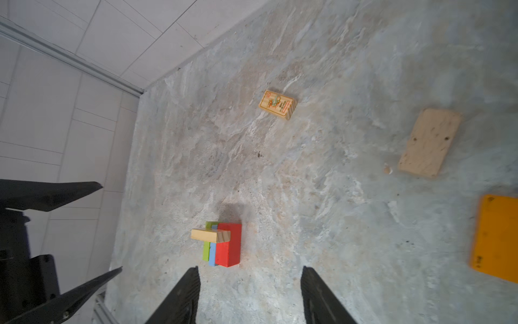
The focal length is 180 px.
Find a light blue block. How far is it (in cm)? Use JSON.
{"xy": [211, 253], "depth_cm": 30.4}
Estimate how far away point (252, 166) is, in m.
0.316
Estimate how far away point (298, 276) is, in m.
0.240
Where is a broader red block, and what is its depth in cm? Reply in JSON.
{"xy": [227, 249], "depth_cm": 28.3}
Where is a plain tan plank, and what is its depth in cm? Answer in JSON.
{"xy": [438, 123], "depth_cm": 17.1}
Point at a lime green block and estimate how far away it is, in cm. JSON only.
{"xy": [209, 224], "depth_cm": 31.7}
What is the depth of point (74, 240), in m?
0.608
